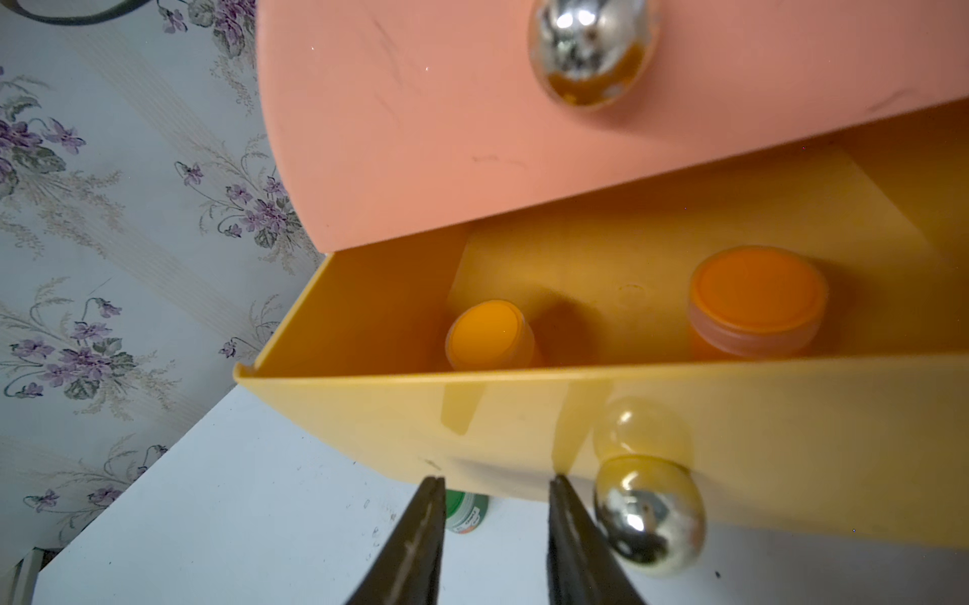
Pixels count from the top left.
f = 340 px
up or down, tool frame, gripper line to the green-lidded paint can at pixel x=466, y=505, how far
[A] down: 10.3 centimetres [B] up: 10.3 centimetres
[A]
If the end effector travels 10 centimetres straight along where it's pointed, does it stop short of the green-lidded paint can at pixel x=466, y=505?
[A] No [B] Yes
[A]
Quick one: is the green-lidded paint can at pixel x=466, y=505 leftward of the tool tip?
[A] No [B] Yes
[B]
